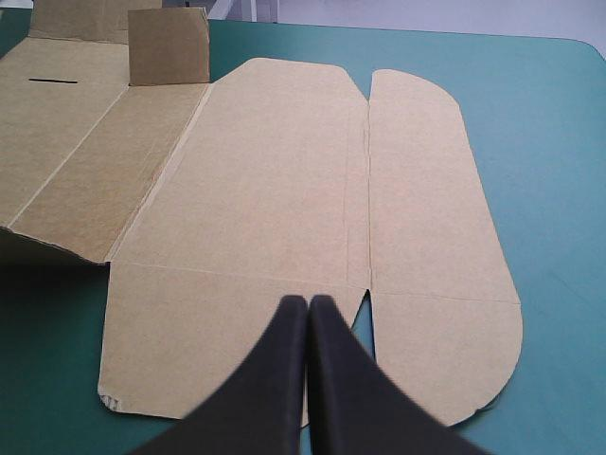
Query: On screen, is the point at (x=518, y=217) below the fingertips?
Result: no
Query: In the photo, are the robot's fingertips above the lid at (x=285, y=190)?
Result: no
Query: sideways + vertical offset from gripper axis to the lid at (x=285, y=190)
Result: left 0.017 meters, down 0.061 meters
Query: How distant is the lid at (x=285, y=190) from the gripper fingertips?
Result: 0.297 meters
